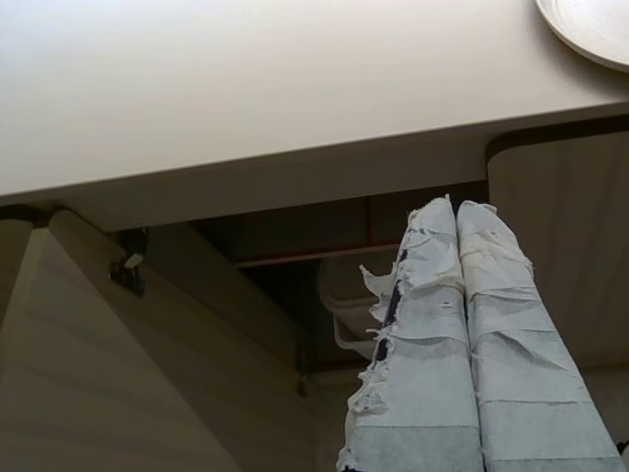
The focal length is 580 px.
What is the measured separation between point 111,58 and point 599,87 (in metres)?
0.437

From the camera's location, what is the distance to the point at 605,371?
3.740 feet

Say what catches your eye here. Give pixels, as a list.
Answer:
- open cabinet (290, 258)

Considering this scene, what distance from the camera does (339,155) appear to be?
470 millimetres

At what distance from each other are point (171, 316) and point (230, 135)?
0.320 m

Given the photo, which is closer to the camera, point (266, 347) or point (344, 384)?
point (266, 347)

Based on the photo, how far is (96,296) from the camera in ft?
2.005

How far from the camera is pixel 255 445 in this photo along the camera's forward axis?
3.057 ft

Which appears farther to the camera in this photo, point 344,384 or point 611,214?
point 344,384

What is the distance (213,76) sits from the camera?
53.4 cm

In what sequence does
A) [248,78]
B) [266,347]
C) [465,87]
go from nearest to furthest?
[465,87] < [248,78] < [266,347]

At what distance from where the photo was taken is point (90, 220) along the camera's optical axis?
60.1cm

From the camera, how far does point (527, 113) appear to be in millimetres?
425

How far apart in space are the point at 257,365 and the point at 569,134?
26.48 inches

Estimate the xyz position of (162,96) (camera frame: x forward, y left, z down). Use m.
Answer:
(0.541, 0.131, -0.122)

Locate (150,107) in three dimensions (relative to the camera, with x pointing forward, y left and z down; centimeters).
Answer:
(53.8, 14.0, -11.1)

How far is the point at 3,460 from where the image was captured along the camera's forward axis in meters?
0.490

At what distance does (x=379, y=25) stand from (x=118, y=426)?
47.3cm
